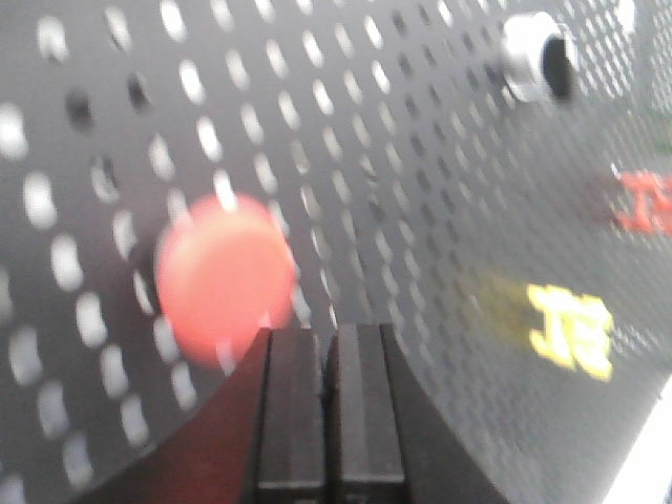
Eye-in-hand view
The z-distance from the camera to the blurred red button seen at (223, 277) is 14 centimeters.
Of the pair the spot at (447, 16) and the spot at (39, 204), the one farther out is the spot at (447, 16).
From the spot at (39, 204) to the blurred red button seen at (223, 277) it is 5 centimeters.
The spot at (251, 420) is at a depth of 8 centimeters.
The camera depth at the spot at (365, 459) is 7 centimeters.
The spot at (328, 76) lies at a distance from the spot at (365, 459) of about 14 centimeters.
Comparing how far the spot at (328, 76) and the spot at (21, 286) are from the camera, the farther is the spot at (328, 76).
